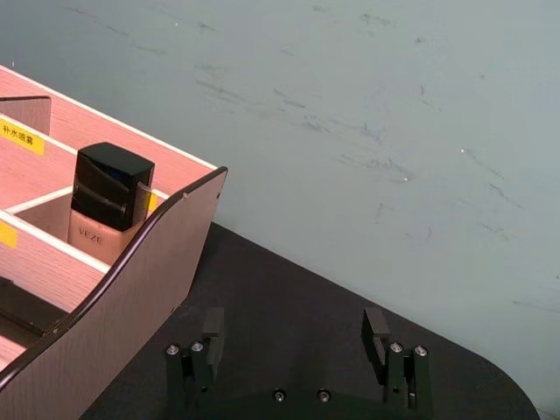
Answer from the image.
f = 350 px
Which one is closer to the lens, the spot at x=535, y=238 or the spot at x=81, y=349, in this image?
Of the spot at x=535, y=238 and the spot at x=81, y=349, the lower depth value goes to the spot at x=81, y=349.

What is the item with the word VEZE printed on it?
A cosmetic bottle

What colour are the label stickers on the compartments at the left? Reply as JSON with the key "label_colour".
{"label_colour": "yellow"}

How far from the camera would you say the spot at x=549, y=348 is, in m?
The spot at x=549, y=348 is at a depth of 0.403 metres.

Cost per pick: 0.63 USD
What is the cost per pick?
The cost per pick is 0.63 USD.

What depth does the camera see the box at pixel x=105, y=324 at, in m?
Measured from the camera, the box at pixel x=105, y=324 is 0.185 metres away.

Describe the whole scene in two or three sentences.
A compartmented organizer stands at the left on a dark surface, holding a cosmetic bottle. A gripper with two fingers reaches in from the bottom edge. The rest of the view is a plain grey-blue surface with scuffs and scratches.

